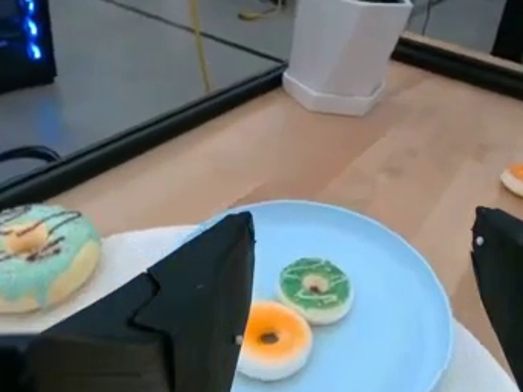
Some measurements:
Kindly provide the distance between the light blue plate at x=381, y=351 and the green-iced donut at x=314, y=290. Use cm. Around 5.6cm.
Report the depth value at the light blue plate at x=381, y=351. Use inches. Around 12.1in.
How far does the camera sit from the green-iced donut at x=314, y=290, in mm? Around 322mm.
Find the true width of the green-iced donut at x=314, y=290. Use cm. Around 4.9cm.
